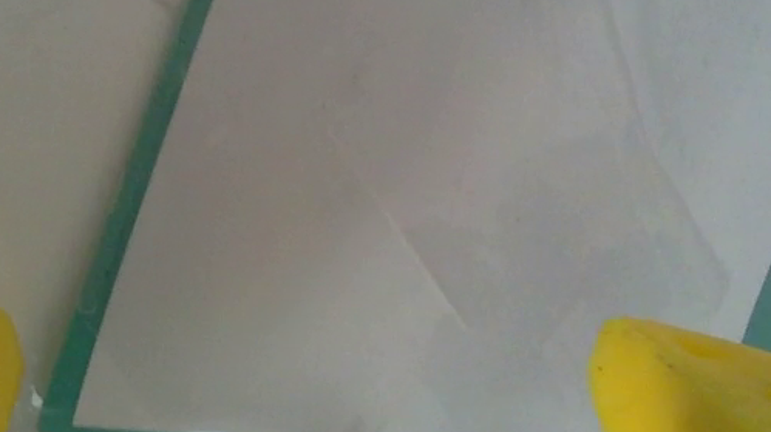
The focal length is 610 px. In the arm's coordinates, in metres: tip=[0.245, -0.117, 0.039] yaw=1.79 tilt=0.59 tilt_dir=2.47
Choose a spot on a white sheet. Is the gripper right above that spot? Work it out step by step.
White sheet: pixel (484, 124)
Going straight down, the gripper lands at: (237, 282)
Gap right in the image ≈ 0.061 m
Gap up in the image ≈ 0.029 m
Image right, in the arm's axes = (cos(yaw), sin(yaw)) = (cos(1.79), sin(1.79)) = (-0.217, 0.976)
Image up, in the arm's axes = (-sin(yaw), cos(yaw)) = (-0.976, -0.217)
Move = gap right × image right + gap up × image up = 0.061 × (-0.217, 0.976) + 0.029 × (-0.976, -0.217) = (-0.042, 0.053) m
Target = tip + move = (0.245, -0.117) + (-0.042, 0.053) = (0.203, -0.064) m
Length of the move = √((-0.042)² + 0.053²) = 0.068 m
Lined up (within 0.02 m)? 0.068 ≥ 0.02, so no
